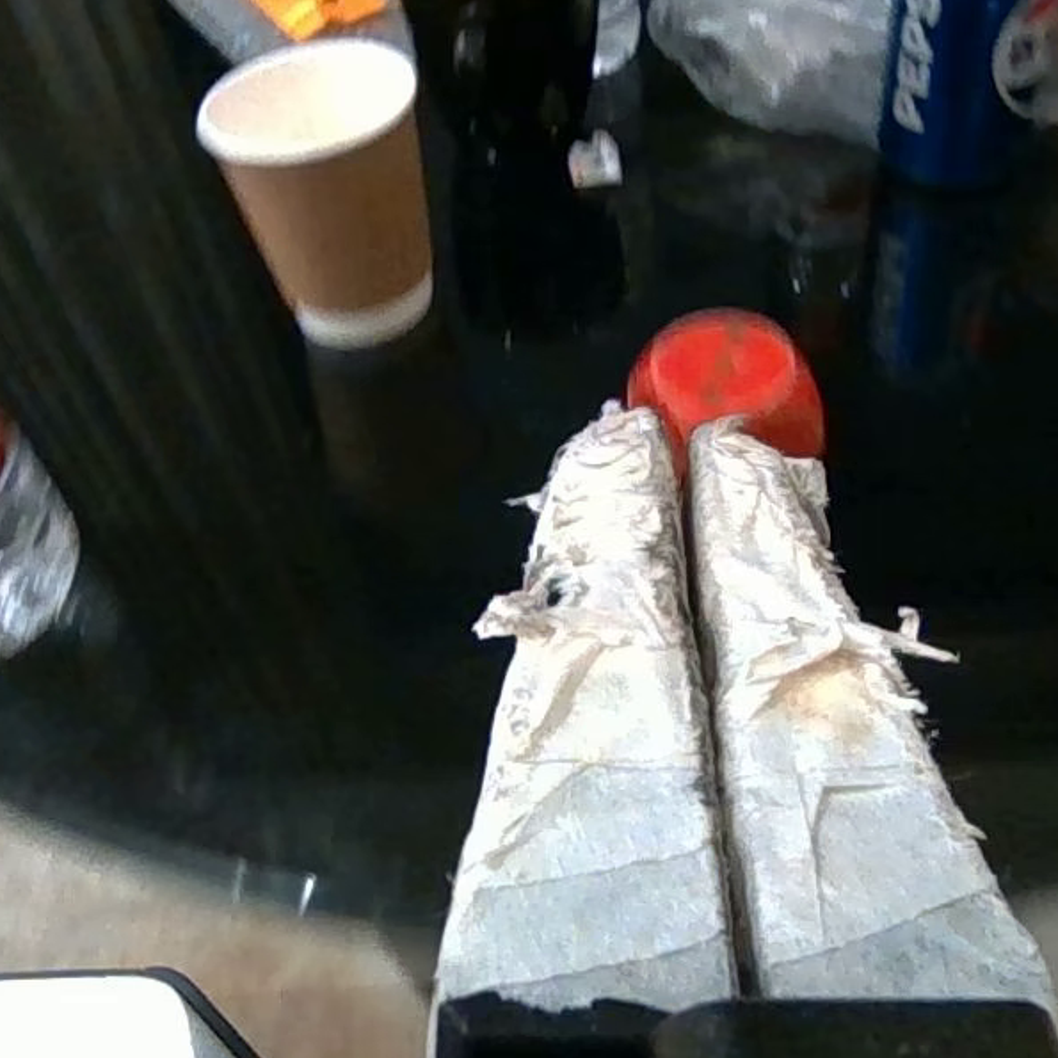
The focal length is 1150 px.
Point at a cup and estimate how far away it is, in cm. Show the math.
Position in the image: (308, 116)
Endpoints: (301, 45), (328, 346)
Span in pixels = √((328 - 301)² + (346 - 45)²) = 302 px
True span ≈ 11.6 cm
Depth = focal length · true span / span in pixels = 1150 · 11.6 / 302 = 44.2 cm
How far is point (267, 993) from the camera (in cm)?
73.5
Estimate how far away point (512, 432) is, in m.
0.43
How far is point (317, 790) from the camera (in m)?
0.34
